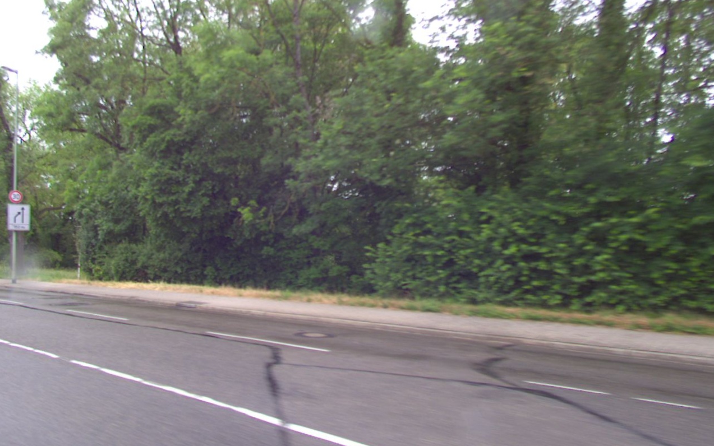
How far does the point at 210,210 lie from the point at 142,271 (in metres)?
5.48

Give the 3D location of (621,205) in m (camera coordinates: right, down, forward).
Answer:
(5.51, -0.34, 12.67)

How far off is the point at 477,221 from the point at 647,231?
3.61 m

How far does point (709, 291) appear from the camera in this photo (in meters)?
12.0

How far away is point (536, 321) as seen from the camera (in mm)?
12207

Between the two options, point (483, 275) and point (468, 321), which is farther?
point (483, 275)

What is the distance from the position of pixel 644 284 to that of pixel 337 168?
27.1ft

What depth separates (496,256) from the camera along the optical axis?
1424 cm

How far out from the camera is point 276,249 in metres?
22.6

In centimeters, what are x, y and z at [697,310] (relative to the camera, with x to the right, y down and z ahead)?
(673, 172, 1212)

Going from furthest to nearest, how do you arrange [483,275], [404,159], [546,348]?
[404,159], [483,275], [546,348]

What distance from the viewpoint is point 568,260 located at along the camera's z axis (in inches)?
523

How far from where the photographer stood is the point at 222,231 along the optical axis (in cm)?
2389

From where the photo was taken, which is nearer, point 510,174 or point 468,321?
point 468,321

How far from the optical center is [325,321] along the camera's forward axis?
1277 cm

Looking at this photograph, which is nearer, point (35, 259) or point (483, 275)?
point (483, 275)

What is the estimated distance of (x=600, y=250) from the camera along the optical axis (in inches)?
493

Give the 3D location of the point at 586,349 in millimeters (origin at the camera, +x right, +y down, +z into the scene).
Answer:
(3673, 2000, 9569)

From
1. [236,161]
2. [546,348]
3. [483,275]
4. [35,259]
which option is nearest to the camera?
[546,348]

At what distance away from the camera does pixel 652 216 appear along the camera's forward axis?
39.7 feet

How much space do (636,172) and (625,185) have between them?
106 cm

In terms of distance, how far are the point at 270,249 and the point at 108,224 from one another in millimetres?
9097

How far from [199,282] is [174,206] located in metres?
4.82
